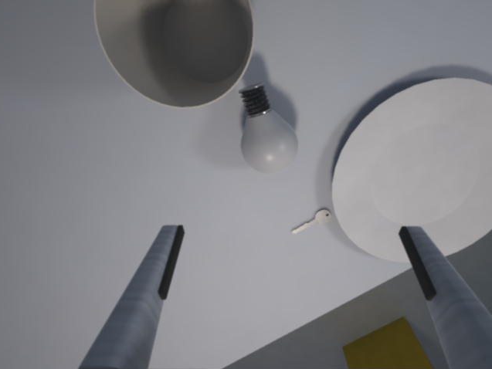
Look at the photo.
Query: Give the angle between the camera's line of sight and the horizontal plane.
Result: 67°
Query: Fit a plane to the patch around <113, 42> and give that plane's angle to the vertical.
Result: 2°
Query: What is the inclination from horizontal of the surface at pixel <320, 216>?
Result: 1°
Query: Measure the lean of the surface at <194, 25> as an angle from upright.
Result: 90°
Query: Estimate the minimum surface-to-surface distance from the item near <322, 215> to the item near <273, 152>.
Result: 8.4 cm
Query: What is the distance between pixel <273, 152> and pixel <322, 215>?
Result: 12.9 cm
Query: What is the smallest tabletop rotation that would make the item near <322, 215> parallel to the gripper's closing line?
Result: 31°
